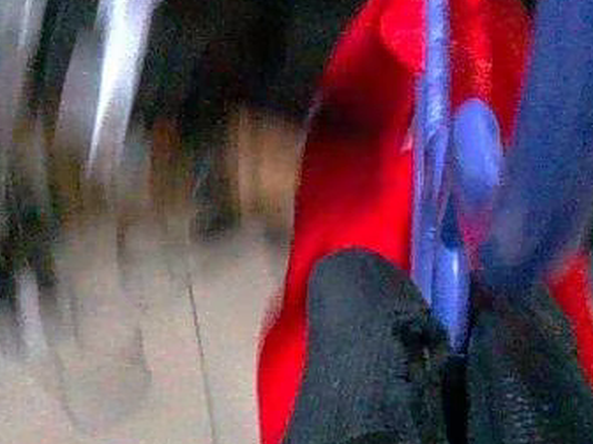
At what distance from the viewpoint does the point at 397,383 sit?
65 millimetres

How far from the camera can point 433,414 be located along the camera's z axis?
6.3 centimetres

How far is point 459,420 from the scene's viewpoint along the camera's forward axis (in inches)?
2.72

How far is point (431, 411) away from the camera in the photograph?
6.3 centimetres

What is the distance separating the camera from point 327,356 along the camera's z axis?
70mm

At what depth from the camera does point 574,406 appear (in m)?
0.061

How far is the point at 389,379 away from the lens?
0.065 metres

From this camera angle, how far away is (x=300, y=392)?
0.229 feet

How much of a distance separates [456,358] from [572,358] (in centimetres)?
1.2

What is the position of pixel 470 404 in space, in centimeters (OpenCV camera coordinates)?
(1.7, 1.8, 6.7)

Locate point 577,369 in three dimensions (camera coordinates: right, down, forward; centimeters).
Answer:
(2.8, 1.5, 6.7)

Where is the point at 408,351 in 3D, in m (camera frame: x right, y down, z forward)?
(0.011, 0.013, 0.068)

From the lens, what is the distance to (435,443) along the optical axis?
61 mm
